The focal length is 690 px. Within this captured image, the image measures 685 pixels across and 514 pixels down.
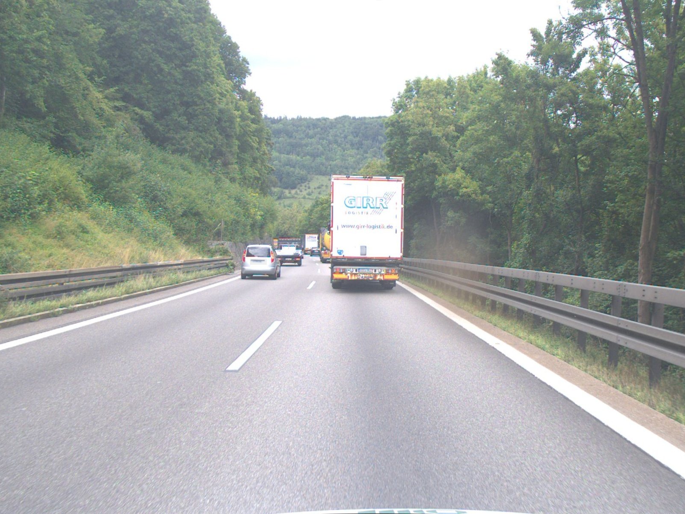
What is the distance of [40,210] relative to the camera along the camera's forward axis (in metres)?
23.8

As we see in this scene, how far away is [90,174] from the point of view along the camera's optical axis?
106ft

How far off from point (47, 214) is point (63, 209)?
0.72 meters

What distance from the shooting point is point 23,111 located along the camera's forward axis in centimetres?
4016

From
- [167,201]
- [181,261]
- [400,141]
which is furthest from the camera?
[400,141]

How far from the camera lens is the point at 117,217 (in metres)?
31.5

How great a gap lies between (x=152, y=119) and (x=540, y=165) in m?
32.8

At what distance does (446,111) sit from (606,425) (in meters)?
43.8

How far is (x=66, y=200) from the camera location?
27.7 meters

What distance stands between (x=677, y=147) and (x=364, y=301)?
969 centimetres

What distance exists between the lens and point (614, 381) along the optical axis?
8.05 metres

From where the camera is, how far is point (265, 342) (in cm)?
1120

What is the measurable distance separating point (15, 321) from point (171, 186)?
93.5 ft

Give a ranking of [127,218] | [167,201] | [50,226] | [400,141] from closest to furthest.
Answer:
[50,226] → [127,218] → [167,201] → [400,141]

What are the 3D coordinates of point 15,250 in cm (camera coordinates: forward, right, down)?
(1882, -868, -17)

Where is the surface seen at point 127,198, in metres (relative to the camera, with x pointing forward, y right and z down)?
(35.24, -10.76, -2.78)

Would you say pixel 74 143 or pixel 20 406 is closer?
pixel 20 406

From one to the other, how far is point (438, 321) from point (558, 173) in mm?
17891

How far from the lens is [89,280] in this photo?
19104 mm

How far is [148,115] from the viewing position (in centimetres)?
5148

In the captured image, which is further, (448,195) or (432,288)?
(448,195)

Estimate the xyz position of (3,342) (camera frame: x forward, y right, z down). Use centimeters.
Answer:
(1086, -519, 125)

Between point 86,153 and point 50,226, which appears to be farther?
point 86,153
